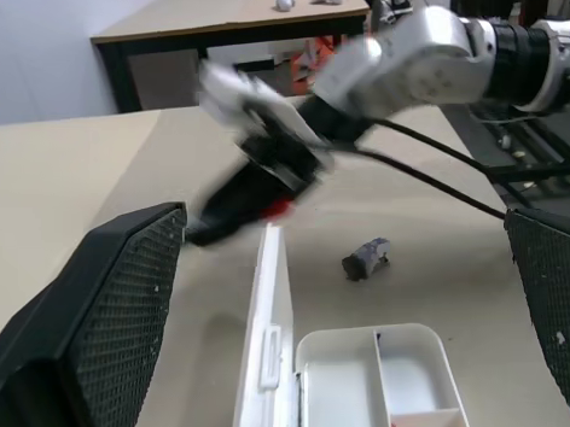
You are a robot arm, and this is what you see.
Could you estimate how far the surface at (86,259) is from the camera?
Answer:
73 mm
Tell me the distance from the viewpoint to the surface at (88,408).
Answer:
65 mm
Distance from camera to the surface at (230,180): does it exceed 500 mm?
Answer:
no
